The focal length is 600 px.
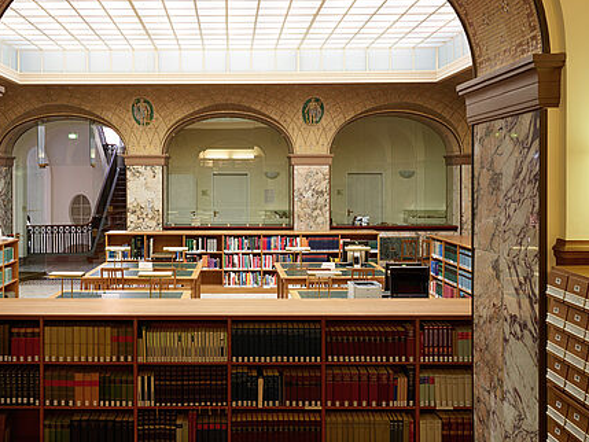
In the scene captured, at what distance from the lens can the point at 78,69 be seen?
11378 millimetres

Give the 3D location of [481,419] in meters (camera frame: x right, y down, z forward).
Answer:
(1.15, 1.23, 3.99)

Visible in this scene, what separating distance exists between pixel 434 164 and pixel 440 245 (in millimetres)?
5659

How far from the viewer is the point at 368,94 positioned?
12932 mm

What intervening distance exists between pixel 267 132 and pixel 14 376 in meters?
13.6

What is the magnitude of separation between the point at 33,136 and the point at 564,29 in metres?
19.0

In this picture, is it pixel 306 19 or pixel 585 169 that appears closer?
pixel 585 169

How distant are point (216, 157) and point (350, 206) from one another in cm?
424

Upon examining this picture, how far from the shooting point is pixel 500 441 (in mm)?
3727

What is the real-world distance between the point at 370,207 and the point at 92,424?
13797 mm

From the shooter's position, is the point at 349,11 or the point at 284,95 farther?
the point at 284,95

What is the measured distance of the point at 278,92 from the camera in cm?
1265

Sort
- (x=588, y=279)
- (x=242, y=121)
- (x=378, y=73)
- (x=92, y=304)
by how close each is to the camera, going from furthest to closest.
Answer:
(x=242, y=121)
(x=378, y=73)
(x=92, y=304)
(x=588, y=279)

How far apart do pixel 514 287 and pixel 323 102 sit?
9.75m

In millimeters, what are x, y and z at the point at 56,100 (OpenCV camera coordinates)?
(-5133, -2593, 12406)

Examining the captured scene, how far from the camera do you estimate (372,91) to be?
42.4 ft

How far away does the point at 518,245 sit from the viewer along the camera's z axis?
3494 millimetres

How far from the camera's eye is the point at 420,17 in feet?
31.0

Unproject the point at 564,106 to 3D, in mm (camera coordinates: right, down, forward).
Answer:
(1362, -588, 3163)

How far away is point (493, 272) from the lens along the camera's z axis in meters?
3.81

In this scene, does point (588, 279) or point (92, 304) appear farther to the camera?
point (92, 304)

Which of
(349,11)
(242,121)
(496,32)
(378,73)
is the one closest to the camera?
(496,32)

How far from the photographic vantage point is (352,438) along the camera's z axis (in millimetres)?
5059
